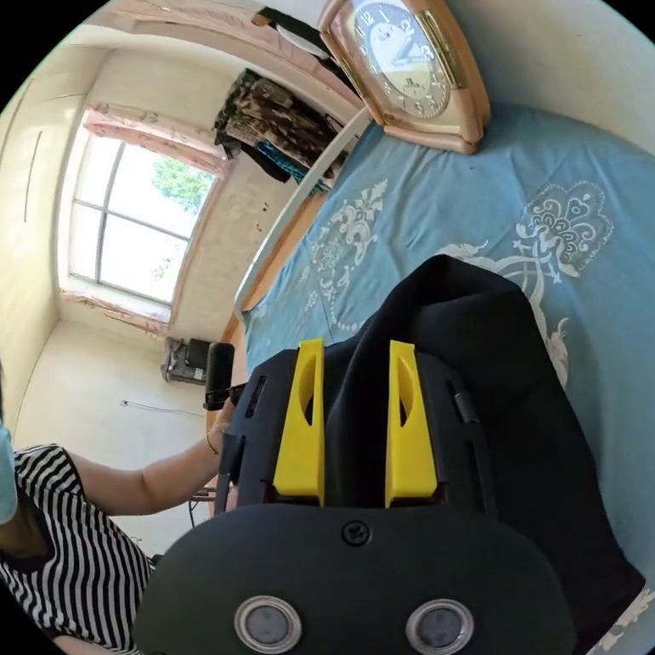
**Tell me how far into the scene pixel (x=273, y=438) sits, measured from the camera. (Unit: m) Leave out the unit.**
0.07

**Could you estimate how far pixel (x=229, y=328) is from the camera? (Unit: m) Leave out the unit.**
3.51

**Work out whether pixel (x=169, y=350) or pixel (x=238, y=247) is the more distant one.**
pixel (x=169, y=350)

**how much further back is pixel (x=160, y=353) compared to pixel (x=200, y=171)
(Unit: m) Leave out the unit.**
1.30

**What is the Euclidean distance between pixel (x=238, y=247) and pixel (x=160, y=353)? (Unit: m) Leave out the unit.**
2.18

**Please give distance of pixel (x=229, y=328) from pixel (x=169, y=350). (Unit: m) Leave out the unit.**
1.03

